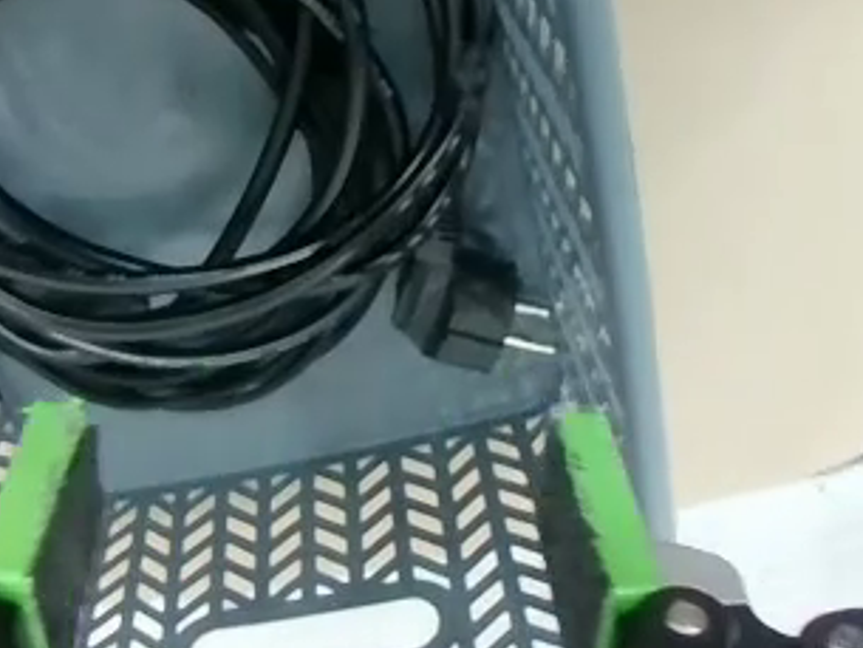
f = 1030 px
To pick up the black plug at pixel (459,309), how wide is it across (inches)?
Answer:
1.5 inches
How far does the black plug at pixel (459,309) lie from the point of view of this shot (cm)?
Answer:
30.8 centimeters
